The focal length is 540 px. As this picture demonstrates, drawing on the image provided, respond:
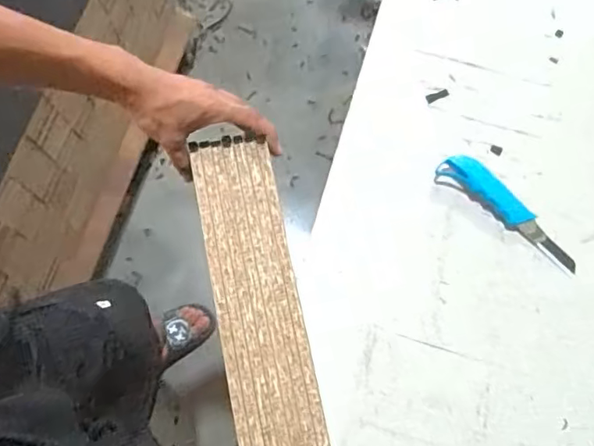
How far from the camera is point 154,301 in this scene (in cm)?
138.7

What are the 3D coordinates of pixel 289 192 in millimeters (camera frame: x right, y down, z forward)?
(-19, -83, 1488)

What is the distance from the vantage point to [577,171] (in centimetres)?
68.0

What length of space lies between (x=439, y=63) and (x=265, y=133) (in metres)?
0.285

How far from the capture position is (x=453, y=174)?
2.190 feet

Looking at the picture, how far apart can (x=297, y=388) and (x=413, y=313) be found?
0.594 feet

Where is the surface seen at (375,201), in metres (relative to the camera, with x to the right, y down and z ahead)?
(0.097, -0.027, 0.672)

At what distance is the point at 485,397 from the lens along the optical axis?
0.602 m

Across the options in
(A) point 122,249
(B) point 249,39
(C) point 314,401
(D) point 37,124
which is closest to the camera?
(C) point 314,401

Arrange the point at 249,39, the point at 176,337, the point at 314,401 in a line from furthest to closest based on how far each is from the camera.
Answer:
the point at 249,39, the point at 176,337, the point at 314,401

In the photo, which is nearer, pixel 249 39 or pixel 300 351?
pixel 300 351

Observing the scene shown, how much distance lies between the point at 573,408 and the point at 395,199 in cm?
30.6

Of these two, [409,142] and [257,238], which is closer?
[257,238]

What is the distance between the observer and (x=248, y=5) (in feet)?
5.462

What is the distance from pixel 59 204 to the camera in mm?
1178

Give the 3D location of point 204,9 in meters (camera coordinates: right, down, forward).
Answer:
(-0.278, -0.644, 1.647)

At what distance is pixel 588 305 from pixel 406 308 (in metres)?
0.211

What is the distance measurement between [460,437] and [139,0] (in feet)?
3.703

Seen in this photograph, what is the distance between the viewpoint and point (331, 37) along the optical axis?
5.347 feet

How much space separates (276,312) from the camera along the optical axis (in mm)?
548

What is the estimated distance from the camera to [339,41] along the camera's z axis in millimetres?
1618

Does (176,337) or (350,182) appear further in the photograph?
(176,337)

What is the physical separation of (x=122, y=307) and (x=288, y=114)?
0.916 meters
